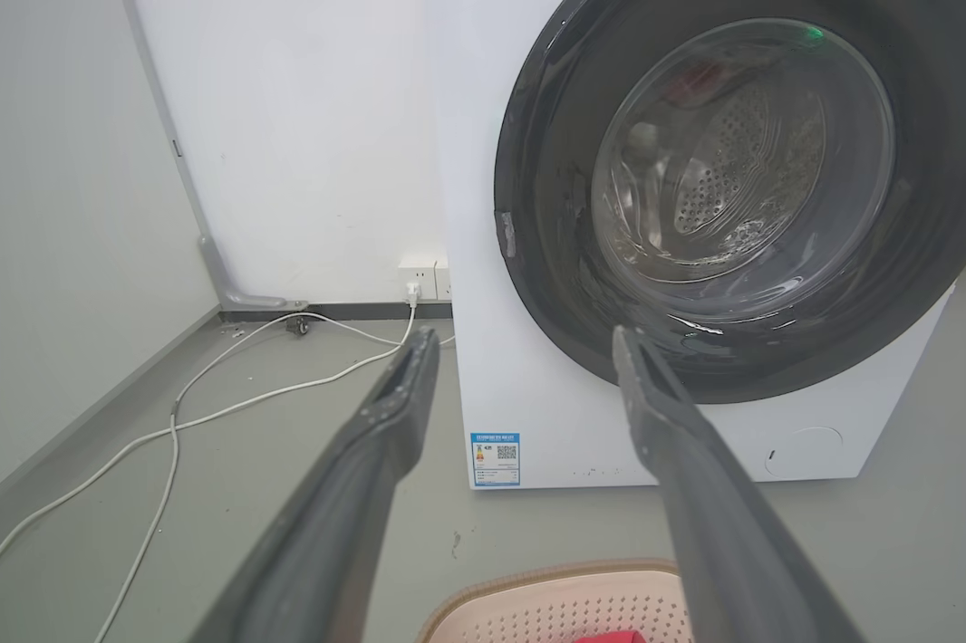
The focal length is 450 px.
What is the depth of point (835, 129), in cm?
45.0
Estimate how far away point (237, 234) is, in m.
1.134
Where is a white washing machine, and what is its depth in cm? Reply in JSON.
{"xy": [726, 159], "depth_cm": 48.8}
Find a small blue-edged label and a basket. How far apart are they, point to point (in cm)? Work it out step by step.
Small blue-edged label: at (492, 445), depth ≈ 65.0 cm
Basket: at (528, 612), depth ≈ 47.1 cm
Gap across the image ≈ 14.0 cm
Depth gap = 65.0 − 47.1 = 17.9 cm
Straight-line distance = √(gap across the image² + depth gap²) = √(14.0² + 17.9²) = 22.7 cm
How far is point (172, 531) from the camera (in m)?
0.680
